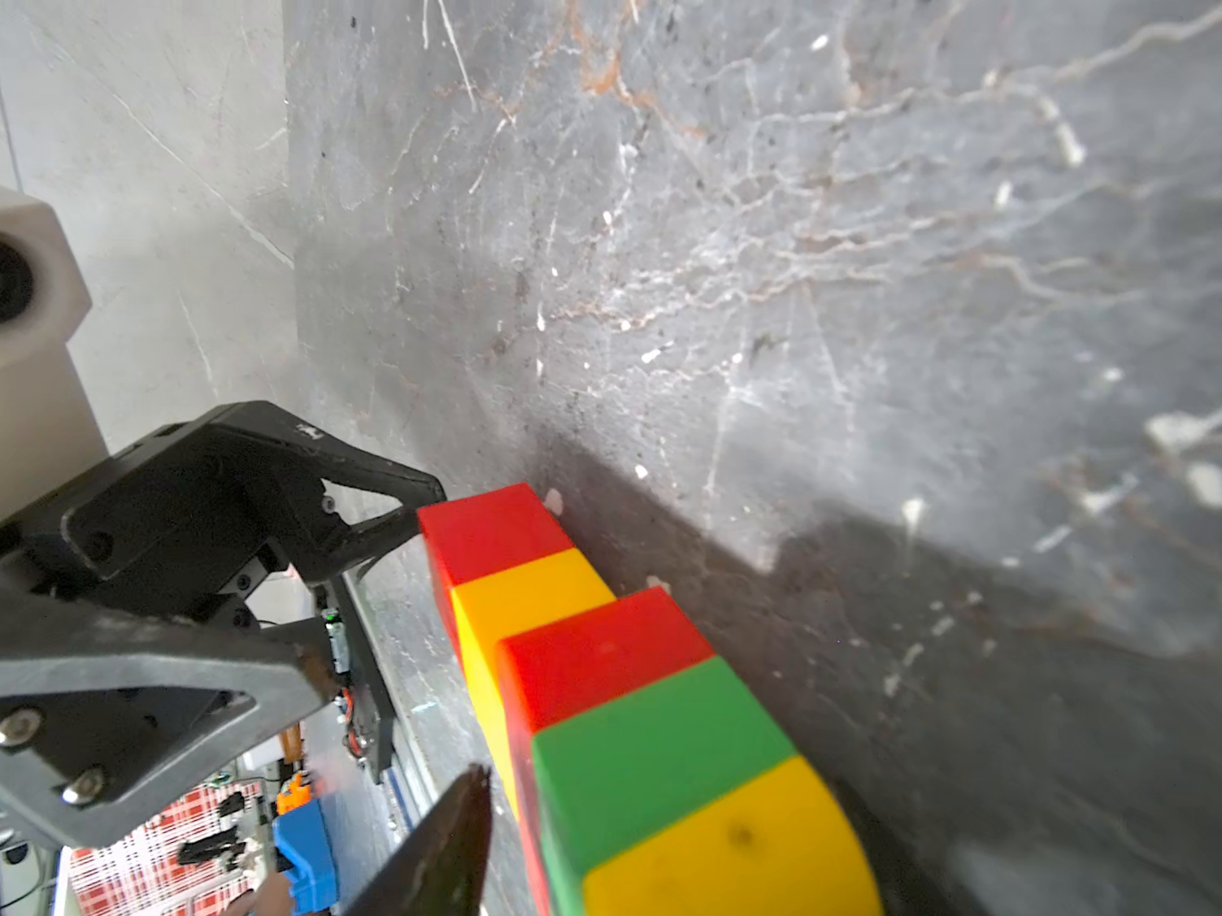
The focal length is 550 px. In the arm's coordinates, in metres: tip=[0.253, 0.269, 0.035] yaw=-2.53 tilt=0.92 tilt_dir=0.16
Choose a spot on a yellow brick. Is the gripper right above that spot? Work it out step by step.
Yellow brick: at (747, 892)
Spot straight below the gripper: (765, 743)
Offset right in the picture ≈ 0.031 m, ignoring height (the point only appears left of the landing spot because of the viewpoint)
Offset up in the picture ≈ 0.013 m, ignoring height (the point only appears below the landing spot because of the viewpoint)
Picture right, in the arm's axes = (cos(yaw), sin(yaw)) = (cos(-2.53), sin(-2.53)) = (-0.819, -0.574)
Picture up, in the arm's axes = (-sin(yaw), cos(yaw)) = (0.574, -0.819)
Move = offset right × picture right + offset up × picture up = 0.031 × (-0.819, -0.574) + 0.013 × (0.574, -0.819) = (-0.018, -0.028) m
Target = tip + move = (0.253, 0.269) + (-0.018, -0.028) = (0.235, 0.241) m
Length of the move = √((-0.018)² + (-0.028)²) = 0.033 m
Lined up (within 0.02 m)? 0.033 ≥ 0.02, so no
